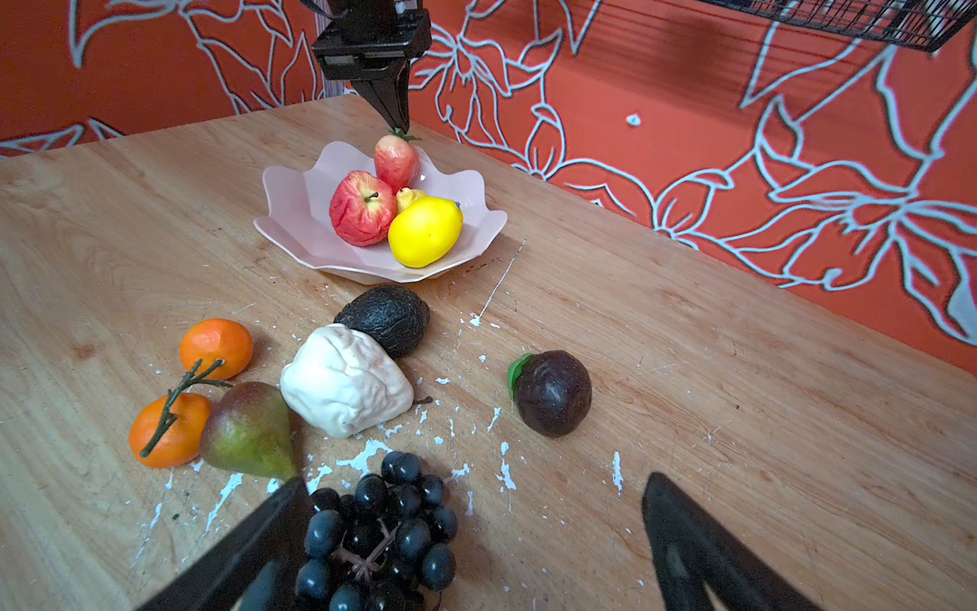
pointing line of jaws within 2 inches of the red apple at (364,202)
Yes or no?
No.
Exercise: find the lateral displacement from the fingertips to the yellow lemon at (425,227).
Left: 2.2 inches.
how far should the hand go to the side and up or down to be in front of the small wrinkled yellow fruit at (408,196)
Left: 3.3 inches; up: 0.4 inches.
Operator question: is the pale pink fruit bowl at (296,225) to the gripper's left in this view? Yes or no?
Yes.
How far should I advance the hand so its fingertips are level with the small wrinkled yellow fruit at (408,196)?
13.2 inches.
